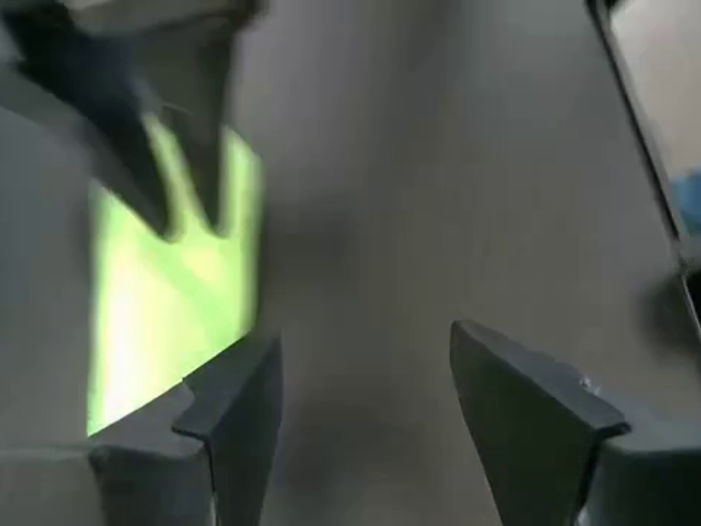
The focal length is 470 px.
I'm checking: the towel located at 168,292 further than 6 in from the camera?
Yes.

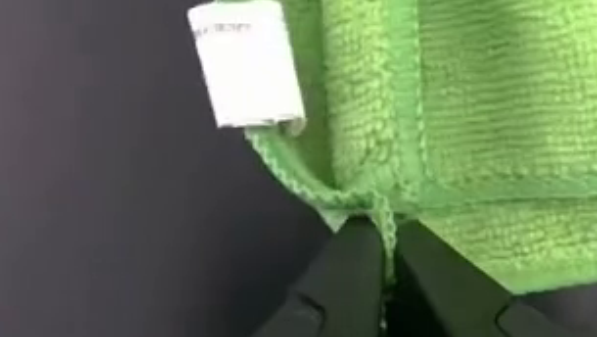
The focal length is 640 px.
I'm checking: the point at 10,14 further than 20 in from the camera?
No.

